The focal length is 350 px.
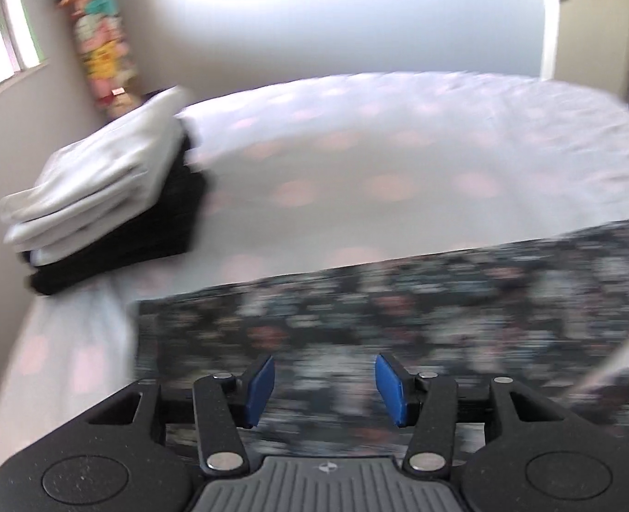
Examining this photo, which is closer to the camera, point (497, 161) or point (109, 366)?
point (109, 366)

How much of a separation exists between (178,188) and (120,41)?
1.72 m

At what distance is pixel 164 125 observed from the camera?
42.5cm

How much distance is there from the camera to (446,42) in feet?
4.99

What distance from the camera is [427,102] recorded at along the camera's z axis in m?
0.77

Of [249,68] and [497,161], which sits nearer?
[497,161]

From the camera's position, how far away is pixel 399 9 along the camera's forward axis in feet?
4.68

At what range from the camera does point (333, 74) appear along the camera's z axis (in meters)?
1.70

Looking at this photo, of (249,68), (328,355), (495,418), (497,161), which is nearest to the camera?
(495,418)

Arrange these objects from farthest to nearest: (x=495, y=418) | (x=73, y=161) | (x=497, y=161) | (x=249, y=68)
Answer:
1. (x=249, y=68)
2. (x=497, y=161)
3. (x=73, y=161)
4. (x=495, y=418)

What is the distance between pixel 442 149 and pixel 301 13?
1.41 meters

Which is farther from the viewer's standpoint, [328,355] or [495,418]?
[328,355]

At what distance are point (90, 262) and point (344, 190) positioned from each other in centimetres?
41.3

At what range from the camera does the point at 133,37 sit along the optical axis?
1.46m

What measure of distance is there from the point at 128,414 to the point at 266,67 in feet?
6.38

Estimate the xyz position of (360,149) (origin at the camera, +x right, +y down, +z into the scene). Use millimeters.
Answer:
(84, -202, 618)

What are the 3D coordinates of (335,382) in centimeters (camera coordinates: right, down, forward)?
(1.9, 11.6, 29.8)

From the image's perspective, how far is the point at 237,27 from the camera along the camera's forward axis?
1.50 metres

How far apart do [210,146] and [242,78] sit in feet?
4.08

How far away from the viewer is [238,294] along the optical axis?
15.18 inches

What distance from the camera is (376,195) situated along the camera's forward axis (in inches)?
20.16

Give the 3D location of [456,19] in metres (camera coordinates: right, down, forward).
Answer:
(0.750, -1.309, 1.419)

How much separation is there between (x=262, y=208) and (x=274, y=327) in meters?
0.24
